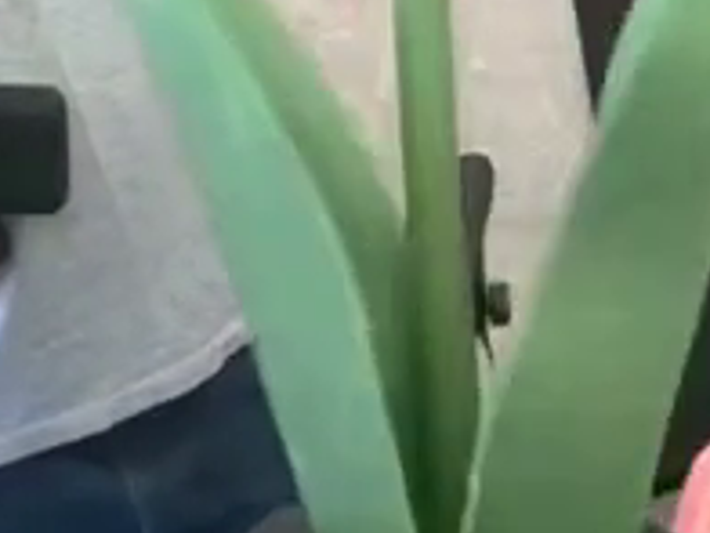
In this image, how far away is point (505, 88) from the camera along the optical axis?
206.2 centimetres

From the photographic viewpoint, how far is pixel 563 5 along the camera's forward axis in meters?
2.082

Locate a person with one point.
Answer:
[27, 291]

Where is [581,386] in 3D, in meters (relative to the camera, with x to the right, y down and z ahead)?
(0.016, 0.009, 0.083)

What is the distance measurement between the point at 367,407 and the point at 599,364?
0.017 m

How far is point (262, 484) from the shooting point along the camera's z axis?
0.697 meters

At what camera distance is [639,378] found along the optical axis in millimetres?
84

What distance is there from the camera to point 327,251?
0.277 ft

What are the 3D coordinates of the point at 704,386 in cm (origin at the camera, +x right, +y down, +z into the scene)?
(70.9, 24.5, 237.1)

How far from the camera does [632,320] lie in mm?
83

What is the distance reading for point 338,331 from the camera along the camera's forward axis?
8.6cm

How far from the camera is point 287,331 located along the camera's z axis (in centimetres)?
8.7
